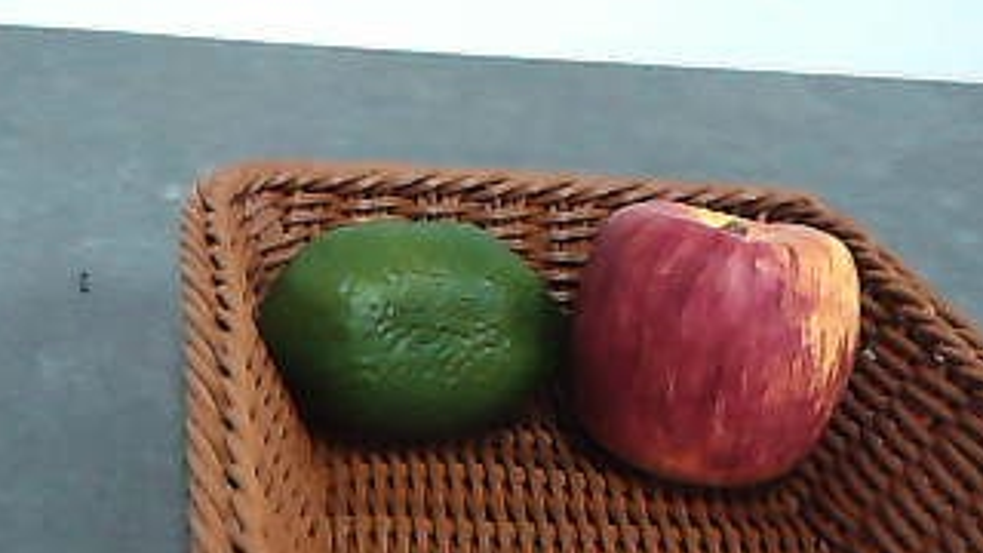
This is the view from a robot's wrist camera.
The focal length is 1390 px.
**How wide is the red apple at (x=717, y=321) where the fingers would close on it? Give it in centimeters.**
6.8 cm

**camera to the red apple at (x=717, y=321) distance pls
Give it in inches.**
13.2 in

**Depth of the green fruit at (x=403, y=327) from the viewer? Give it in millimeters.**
350 mm

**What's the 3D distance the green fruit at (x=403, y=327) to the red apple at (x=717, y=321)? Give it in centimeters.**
7.6 cm

